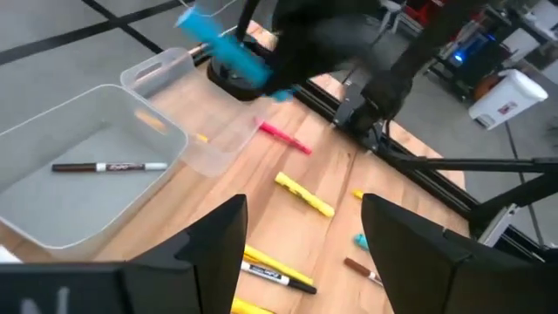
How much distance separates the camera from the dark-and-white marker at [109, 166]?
About 15.1 inches.
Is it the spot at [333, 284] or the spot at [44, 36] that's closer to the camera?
The spot at [333, 284].
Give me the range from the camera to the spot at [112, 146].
About 16.0 inches.
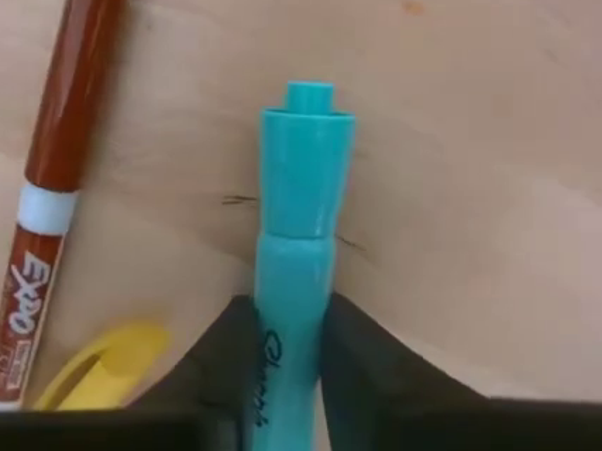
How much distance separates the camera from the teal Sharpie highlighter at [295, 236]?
About 3.5 inches.
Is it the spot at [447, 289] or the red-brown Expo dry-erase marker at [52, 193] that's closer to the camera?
The red-brown Expo dry-erase marker at [52, 193].
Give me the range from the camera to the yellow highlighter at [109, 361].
About 4.0 inches.
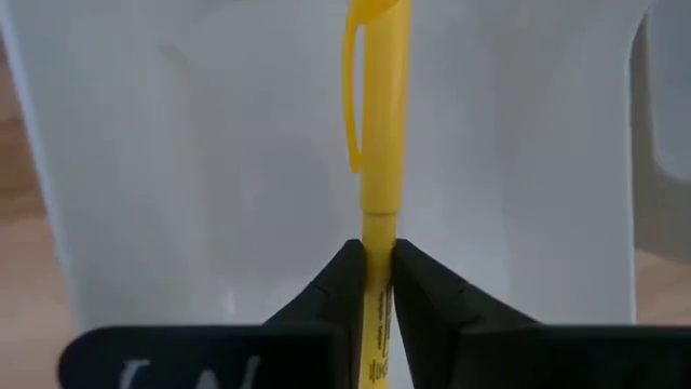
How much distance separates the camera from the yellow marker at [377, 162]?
About 3.6 inches.
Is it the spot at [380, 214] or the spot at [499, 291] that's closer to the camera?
The spot at [380, 214].
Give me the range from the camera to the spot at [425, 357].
About 2.9 inches.
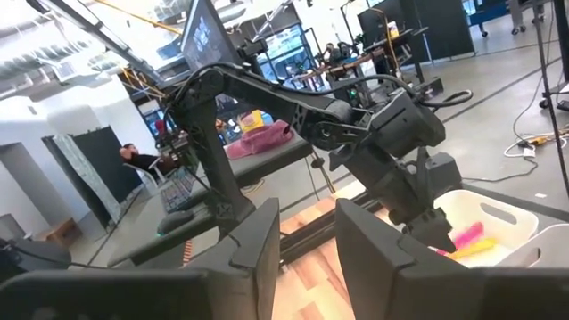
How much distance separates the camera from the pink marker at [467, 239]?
About 18.0 inches.
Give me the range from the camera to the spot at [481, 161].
About 87.1 inches.
